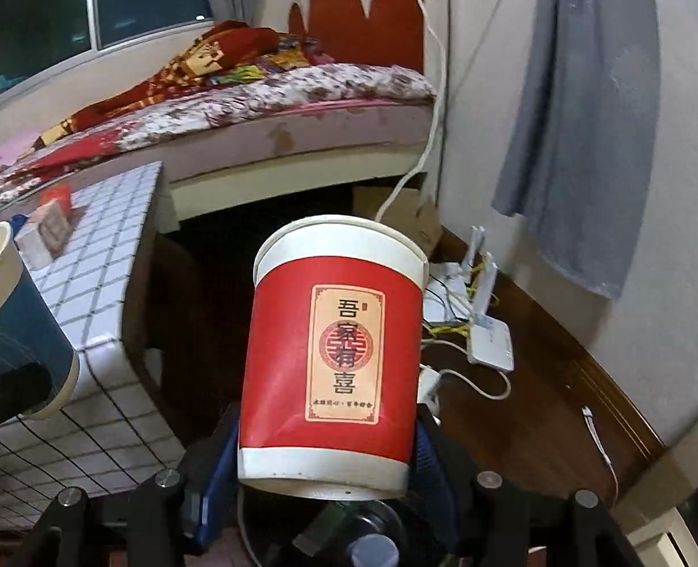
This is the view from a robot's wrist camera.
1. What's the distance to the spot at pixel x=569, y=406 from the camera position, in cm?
61.3 centimetres
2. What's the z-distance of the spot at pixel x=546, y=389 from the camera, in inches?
25.8 inches
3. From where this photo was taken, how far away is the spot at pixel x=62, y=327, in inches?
8.0 inches
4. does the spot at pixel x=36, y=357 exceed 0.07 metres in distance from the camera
Yes
